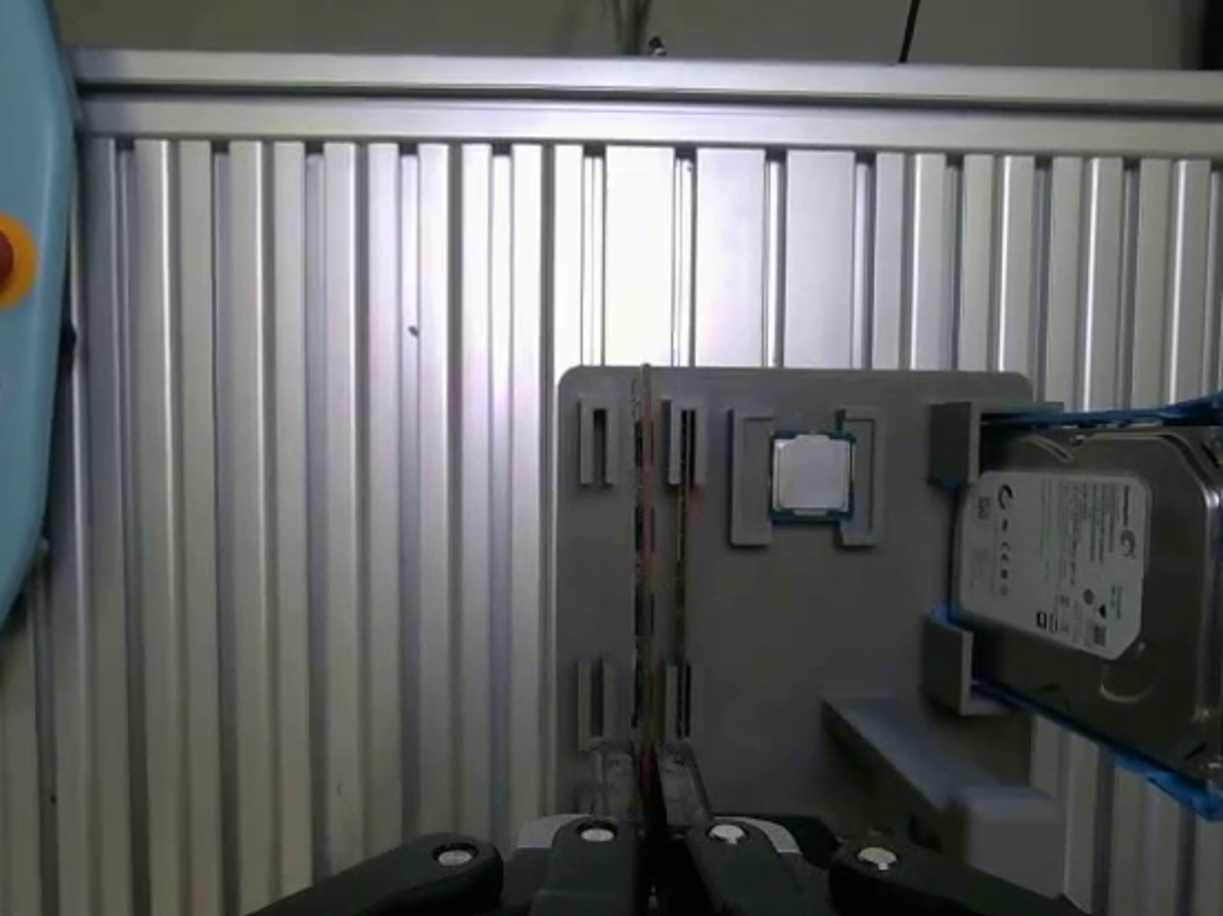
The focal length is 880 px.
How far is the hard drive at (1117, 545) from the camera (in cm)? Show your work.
Real size ≈ 10.2 cm
Edge pixels: (1110, 745), (1122, 425)
Size in the image = √((1122 - 1110)² + (745 - 425)²) = 320 px
Depth = focal length × real size / size in the image = 880 × 10.2 / 320 = 28.1 cm
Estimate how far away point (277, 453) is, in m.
0.373
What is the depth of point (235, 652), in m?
0.378
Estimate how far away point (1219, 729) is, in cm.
23.7
